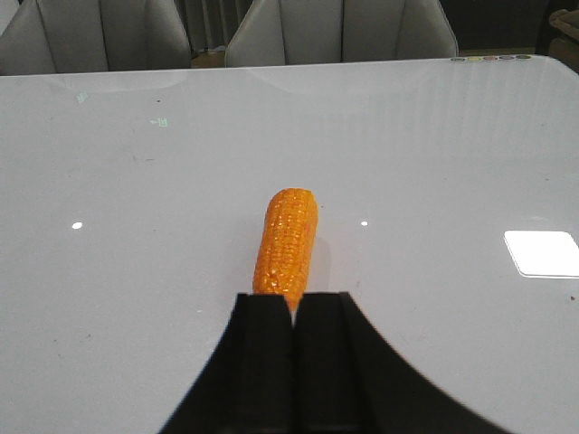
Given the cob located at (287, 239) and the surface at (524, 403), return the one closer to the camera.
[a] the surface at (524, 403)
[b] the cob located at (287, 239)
[a] the surface at (524, 403)
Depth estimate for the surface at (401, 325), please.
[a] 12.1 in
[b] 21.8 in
[a] 12.1 in
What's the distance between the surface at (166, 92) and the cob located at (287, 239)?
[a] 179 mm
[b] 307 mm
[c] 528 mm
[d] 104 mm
[c] 528 mm
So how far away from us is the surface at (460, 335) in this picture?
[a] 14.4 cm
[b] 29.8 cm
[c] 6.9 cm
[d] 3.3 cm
[b] 29.8 cm
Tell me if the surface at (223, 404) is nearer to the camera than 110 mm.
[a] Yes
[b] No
[a] Yes
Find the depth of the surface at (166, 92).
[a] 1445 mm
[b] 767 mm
[b] 767 mm
